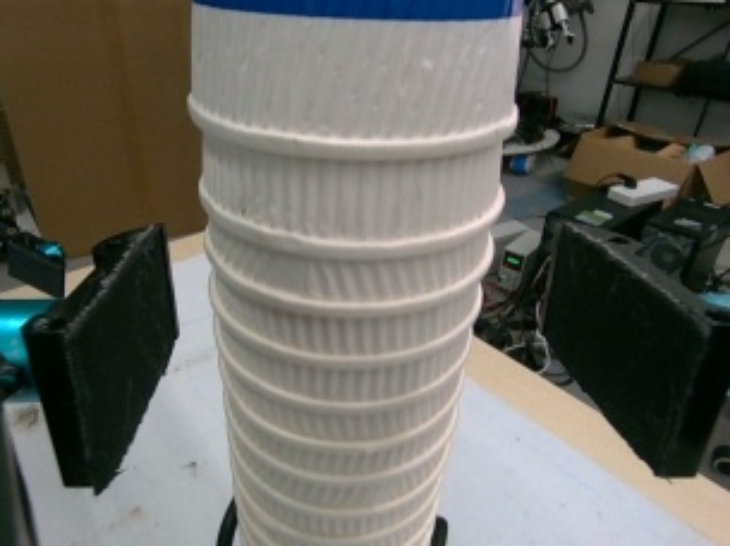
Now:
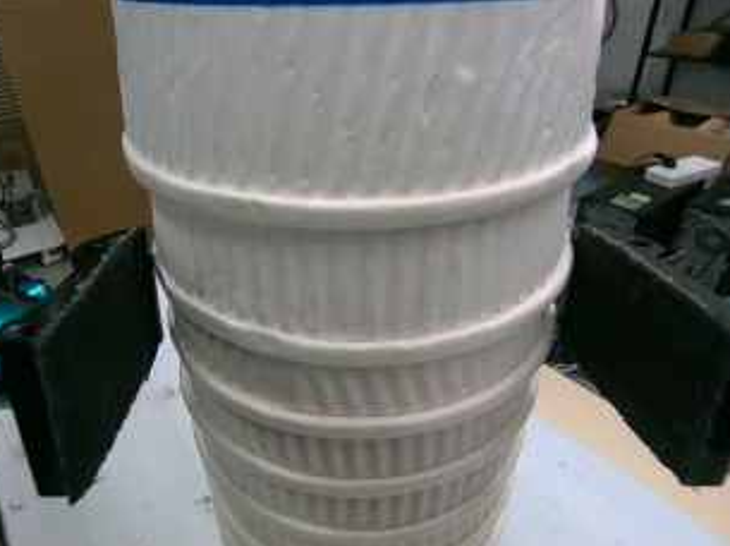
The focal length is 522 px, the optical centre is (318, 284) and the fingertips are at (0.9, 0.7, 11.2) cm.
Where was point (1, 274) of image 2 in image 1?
[19, 236]
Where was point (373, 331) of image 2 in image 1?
[365, 234]
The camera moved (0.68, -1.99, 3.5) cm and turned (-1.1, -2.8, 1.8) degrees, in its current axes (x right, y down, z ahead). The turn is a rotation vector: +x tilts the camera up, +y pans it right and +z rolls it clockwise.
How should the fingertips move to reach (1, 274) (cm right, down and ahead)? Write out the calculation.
In image 1: (19, 236)
Lens distortion: small
With the camera's turn undone = (19, 236) rotated by (1.1, 2.8, -1.8) degrees = (50, 236)
Shift in x = 50 − 1 = 49 px
Pixels from centre = 50 − 318 = -268 px
Depth = (focal length × move right − pixels from centre × move ahead) / shift = (522 × 0.68 − (-268) × 3.5) / 49 = (354.96 − (-938)) / 49 = 1292.96 / 49 = 26.4 cm
Right of the camera = (x − centre x) × depth / focal length = (1 − 318) × 26.4 / 522 = -16.0 cm
Down from the camera = (y − centre y) × depth / focal length = (274 − 284) × 26.4 / 522 = -0.5 cm
From the fingertips = (right, down, depth) − fingertips = (-16.0, -0.5, 26.4) − (0.9, 0.7, 11.2) = (-16.9, -1.2, 15.2) cm
If I closed now, would that point be between the fingertips? no
